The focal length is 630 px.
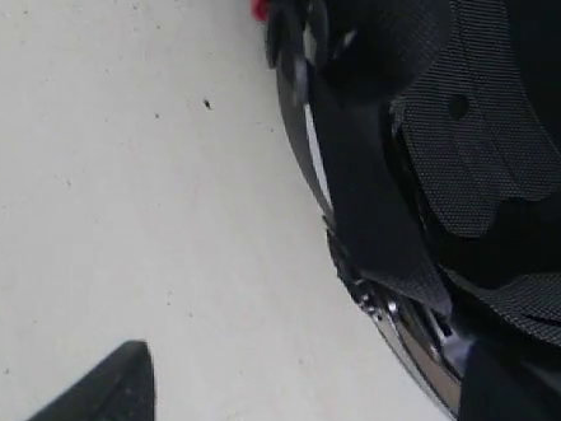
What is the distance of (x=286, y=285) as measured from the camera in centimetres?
31.5

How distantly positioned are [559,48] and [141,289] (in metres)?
0.24

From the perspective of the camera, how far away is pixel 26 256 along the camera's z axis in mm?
273

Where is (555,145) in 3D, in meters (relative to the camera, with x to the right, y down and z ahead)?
(0.147, -0.035, 0.330)

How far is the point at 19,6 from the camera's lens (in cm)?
26.7

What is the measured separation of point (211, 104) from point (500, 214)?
0.16 metres

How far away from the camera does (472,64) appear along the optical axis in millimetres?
322

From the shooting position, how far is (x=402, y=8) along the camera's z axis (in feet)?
0.48

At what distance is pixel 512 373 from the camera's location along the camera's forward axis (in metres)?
0.10

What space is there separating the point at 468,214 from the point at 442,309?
5.78 inches

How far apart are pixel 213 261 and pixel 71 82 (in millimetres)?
101

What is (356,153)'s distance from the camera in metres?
0.17

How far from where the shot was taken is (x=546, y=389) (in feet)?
0.31

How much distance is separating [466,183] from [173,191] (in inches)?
5.79

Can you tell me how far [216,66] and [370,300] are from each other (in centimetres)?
14.8

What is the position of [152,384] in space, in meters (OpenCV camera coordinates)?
(-0.023, 0.032, 0.115)

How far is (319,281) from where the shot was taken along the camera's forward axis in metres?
0.32

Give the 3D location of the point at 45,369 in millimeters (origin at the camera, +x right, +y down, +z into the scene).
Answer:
(-101, 69, 278)
